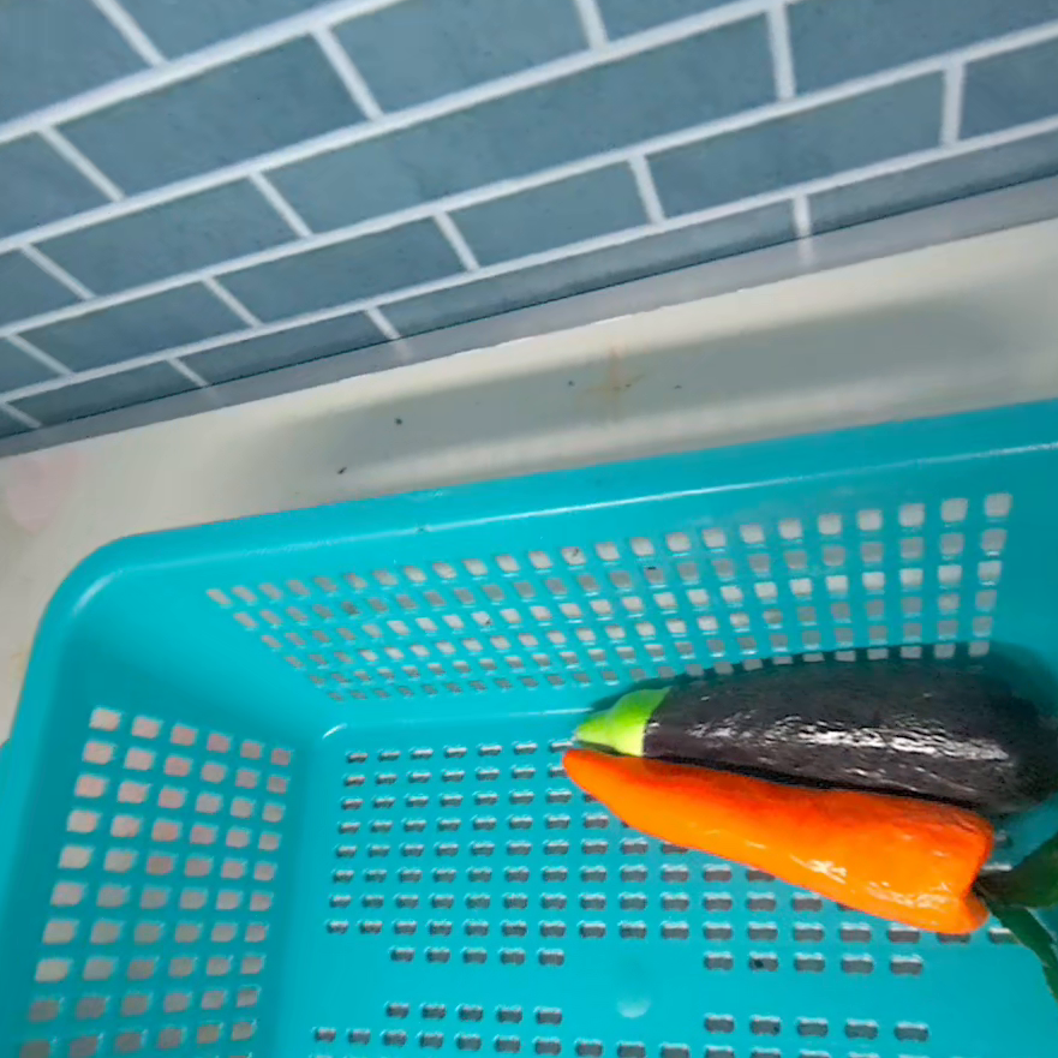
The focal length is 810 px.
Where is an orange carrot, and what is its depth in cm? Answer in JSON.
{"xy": [892, 856], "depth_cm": 24.0}
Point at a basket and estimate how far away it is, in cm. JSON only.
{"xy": [300, 901], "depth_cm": 32.9}
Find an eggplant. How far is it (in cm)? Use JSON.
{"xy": [932, 730], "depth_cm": 24.6}
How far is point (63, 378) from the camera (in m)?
0.462
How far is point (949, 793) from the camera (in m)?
0.248
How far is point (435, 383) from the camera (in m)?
0.391
